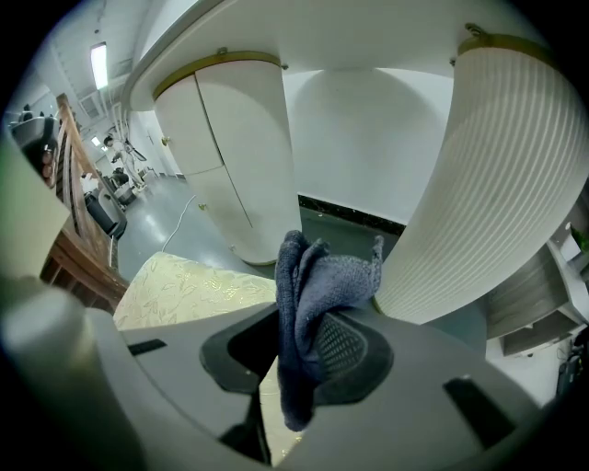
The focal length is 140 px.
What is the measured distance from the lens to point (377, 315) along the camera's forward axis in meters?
0.071

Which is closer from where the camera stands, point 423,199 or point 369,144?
point 423,199

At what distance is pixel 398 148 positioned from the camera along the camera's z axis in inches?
16.28

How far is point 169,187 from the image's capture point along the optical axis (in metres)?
1.760

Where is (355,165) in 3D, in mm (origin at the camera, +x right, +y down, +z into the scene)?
(270, -316, 564)

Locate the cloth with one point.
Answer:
(307, 294)

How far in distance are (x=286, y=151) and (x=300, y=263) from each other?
434 mm

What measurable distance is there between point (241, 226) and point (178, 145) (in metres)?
0.317

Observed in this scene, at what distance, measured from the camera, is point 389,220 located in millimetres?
639

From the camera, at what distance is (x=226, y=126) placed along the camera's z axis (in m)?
0.256

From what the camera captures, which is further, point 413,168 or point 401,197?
point 401,197

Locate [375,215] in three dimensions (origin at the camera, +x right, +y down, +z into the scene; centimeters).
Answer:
(41.7, -10.3, 67.6)

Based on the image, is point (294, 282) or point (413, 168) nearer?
point (294, 282)

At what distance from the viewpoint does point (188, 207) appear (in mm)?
1206

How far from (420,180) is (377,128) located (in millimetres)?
269

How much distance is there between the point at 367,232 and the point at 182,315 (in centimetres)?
82.4

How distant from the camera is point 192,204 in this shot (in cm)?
122.5

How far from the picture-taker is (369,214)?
0.691m
